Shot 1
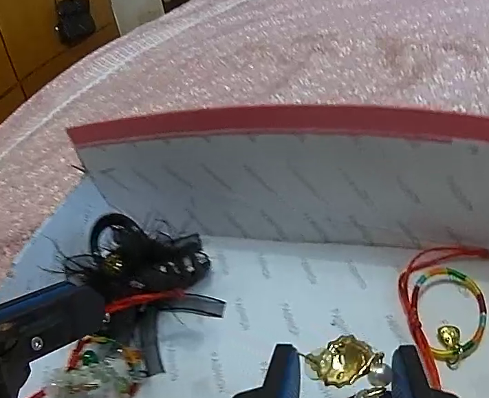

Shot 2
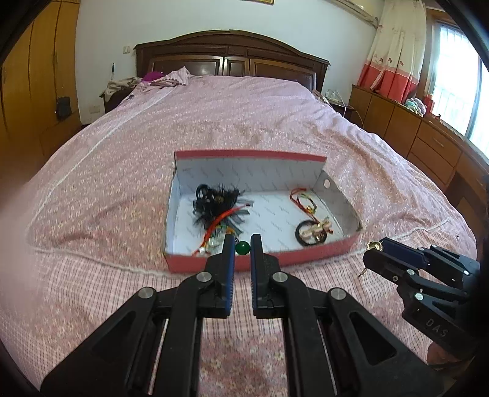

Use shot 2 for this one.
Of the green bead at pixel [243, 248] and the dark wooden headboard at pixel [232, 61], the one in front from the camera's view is the green bead.
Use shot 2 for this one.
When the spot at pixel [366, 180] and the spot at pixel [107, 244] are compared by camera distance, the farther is the spot at pixel [366, 180].
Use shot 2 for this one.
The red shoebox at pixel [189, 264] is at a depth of 19.8 centimetres.
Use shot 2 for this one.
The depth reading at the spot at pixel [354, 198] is 36.8 centimetres.
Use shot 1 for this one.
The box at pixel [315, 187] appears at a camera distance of 21.6 centimetres.
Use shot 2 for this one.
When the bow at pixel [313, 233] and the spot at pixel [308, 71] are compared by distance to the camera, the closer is the bow at pixel [313, 233].
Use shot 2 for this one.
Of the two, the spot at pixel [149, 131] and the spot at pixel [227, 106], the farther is the spot at pixel [227, 106].
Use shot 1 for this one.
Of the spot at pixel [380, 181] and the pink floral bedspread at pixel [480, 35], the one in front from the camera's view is the spot at pixel [380, 181].
